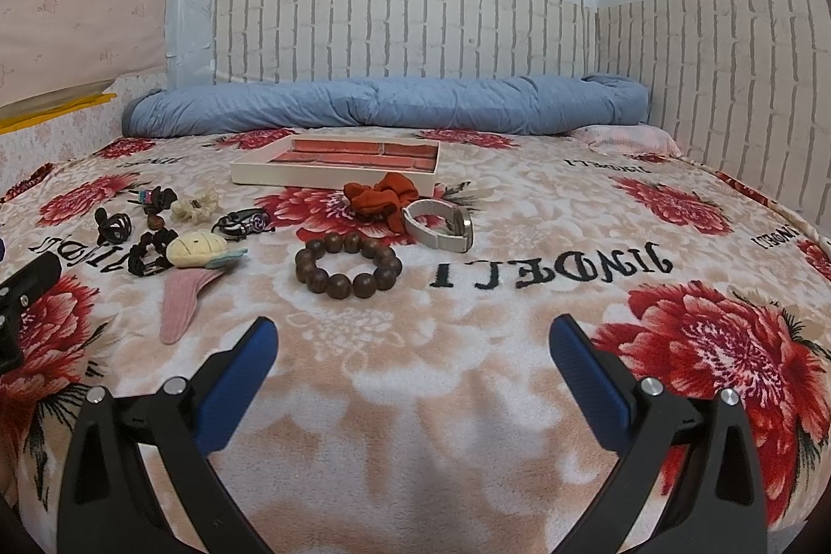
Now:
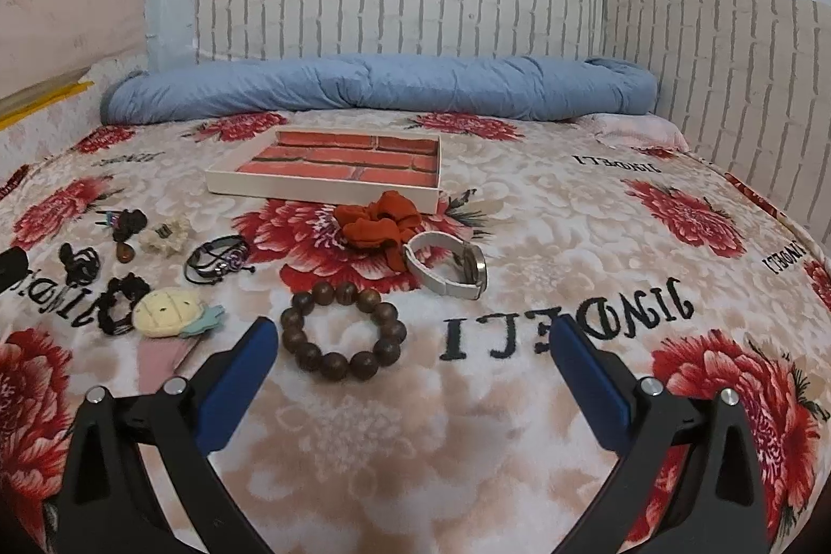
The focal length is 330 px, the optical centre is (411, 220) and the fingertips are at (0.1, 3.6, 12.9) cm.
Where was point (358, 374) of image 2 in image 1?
[359, 294]
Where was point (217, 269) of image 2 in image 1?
[242, 228]
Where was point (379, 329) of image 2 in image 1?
[379, 264]
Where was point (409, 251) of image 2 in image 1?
[407, 213]
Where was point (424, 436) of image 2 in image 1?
[413, 333]
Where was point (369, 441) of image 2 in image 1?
[364, 333]
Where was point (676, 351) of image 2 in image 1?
[653, 291]
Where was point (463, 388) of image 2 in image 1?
[449, 306]
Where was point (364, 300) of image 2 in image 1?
[367, 247]
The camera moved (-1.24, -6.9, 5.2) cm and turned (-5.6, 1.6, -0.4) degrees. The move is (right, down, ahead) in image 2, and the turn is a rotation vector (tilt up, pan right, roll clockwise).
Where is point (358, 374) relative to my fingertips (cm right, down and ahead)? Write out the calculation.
In image 1: (359, 294)
Lens distortion: too large to triangulate
Estimated depth ≈ 19.2 cm
Right of the camera ≈ -3.4 cm
Down from the camera ≈ 9.8 cm
From the fingertips = (right, down, depth) − fingertips = (-3.4, 9.8, 19.2) − (0.1, 3.6, 12.9) = (-3.5, 6.2, 6.3) cm
Between the fingers? no
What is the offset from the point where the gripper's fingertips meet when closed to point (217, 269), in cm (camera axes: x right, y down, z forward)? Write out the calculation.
In image 1: (242, 228)
Lens distortion: too large to triangulate
Estimated depth ≈ 26.2 cm
Right of the camera ≈ -17.8 cm
Down from the camera ≈ 4.5 cm
From the fingertips = (right, down, depth) − fingertips = (-17.8, 4.5, 26.2) − (0.1, 3.6, 12.9) = (-17.9, 0.9, 13.3) cm
Between the fingers? no
